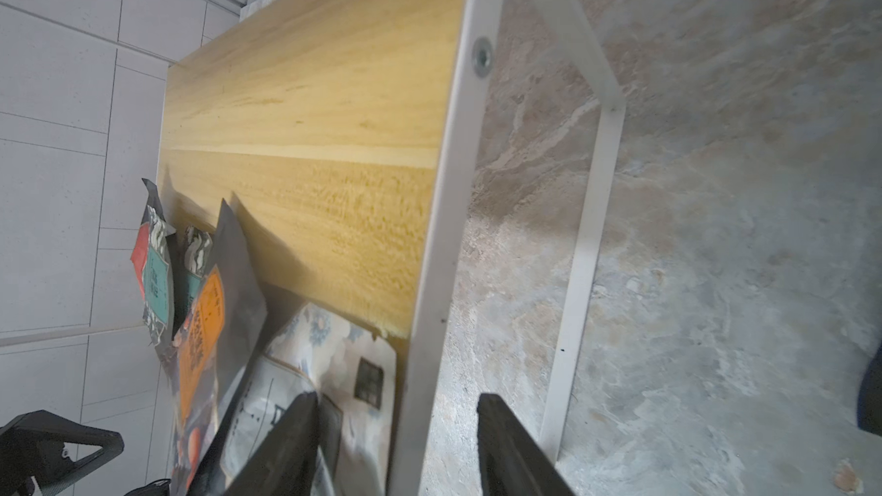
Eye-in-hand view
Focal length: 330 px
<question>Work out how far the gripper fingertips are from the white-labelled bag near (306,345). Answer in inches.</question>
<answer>About 1.2 in.</answer>
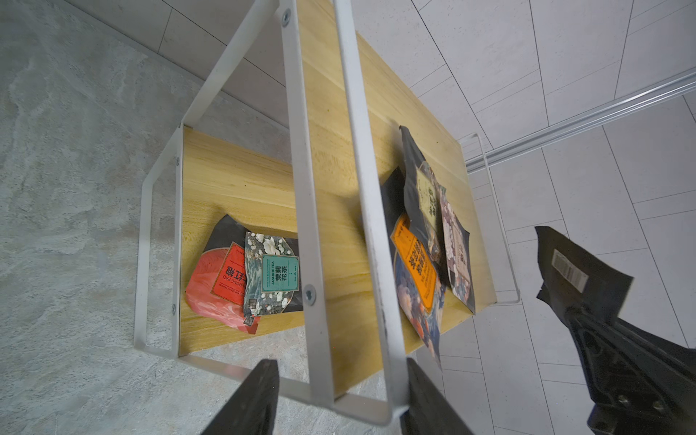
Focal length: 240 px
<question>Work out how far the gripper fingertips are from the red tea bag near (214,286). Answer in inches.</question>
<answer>About 6.4 in.</answer>
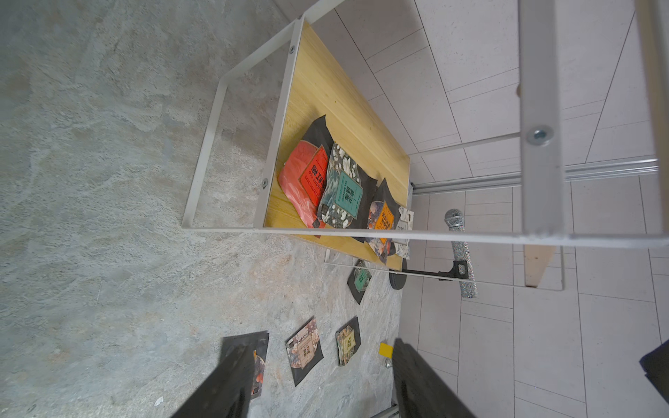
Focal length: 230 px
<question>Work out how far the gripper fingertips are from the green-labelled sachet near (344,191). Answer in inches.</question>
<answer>About 6.9 in.</answer>
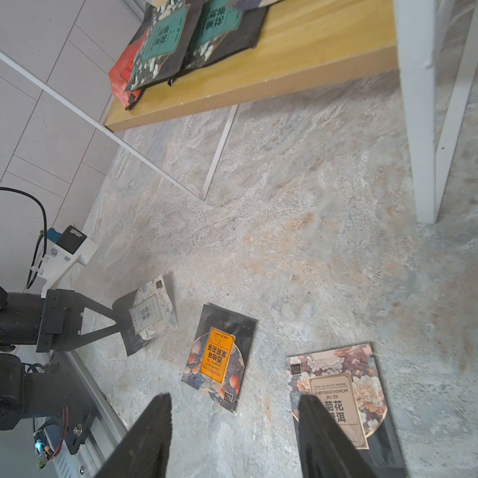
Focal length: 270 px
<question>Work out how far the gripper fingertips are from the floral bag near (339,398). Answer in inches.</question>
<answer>About 6.5 in.</answer>
